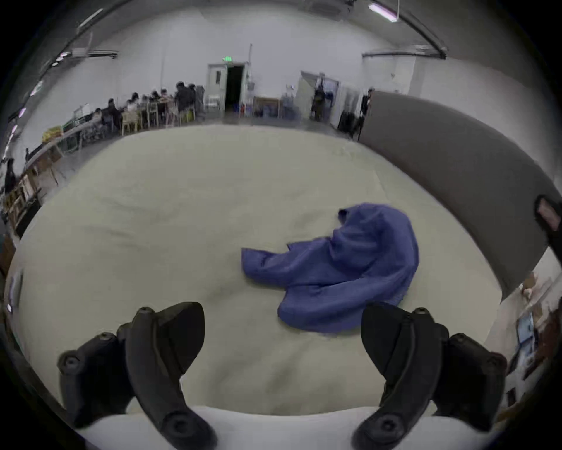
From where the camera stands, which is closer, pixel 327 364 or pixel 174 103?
pixel 327 364

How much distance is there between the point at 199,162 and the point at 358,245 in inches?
20.24

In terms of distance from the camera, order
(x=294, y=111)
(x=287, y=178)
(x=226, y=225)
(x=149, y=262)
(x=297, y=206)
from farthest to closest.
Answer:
(x=294, y=111) → (x=287, y=178) → (x=297, y=206) → (x=226, y=225) → (x=149, y=262)

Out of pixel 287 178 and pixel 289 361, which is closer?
pixel 289 361

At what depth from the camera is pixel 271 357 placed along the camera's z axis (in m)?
0.15

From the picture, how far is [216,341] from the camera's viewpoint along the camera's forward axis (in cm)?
14.9

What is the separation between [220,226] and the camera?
28.3 cm

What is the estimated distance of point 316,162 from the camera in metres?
0.61

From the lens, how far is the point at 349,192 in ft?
1.49

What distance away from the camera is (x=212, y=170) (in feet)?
1.44

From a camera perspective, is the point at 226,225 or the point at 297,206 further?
the point at 297,206

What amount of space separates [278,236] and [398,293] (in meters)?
0.21

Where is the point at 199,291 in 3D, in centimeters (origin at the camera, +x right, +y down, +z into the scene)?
(-10.7, 8.6, 19.1)

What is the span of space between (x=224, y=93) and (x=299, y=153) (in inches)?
265.57

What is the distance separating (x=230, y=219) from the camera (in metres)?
0.30

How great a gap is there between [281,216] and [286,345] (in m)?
0.23

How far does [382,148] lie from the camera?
0.97m

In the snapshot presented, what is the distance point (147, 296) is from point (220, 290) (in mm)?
107

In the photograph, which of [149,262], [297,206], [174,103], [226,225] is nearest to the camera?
[149,262]

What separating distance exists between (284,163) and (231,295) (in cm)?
47.2

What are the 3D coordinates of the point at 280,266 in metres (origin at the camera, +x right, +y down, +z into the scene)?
(0.000, 0.054, 0.216)

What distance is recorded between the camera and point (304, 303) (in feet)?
0.61

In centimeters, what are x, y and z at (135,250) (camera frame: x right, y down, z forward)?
(-24.4, 4.2, 20.9)
